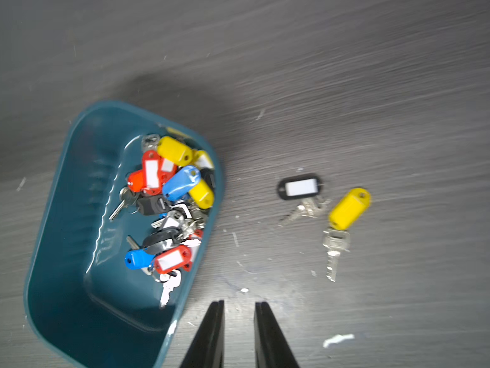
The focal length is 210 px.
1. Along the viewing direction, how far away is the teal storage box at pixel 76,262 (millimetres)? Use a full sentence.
The distance between the lens and the teal storage box at pixel 76,262 is 257 millimetres.
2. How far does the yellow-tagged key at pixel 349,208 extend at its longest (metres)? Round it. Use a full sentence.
Tip to tip, the yellow-tagged key at pixel 349,208 measures about 0.05 metres.
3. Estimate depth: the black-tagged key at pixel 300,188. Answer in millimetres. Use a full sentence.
The z-distance from the camera to the black-tagged key at pixel 300,188 is 232 millimetres.
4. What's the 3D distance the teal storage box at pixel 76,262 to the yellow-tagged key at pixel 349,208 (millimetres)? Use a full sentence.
Going straight from the teal storage box at pixel 76,262 to the yellow-tagged key at pixel 349,208 covers 324 millimetres.
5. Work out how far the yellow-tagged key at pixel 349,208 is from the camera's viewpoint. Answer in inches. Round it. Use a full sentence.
The camera is separated from the yellow-tagged key at pixel 349,208 by 9 inches.
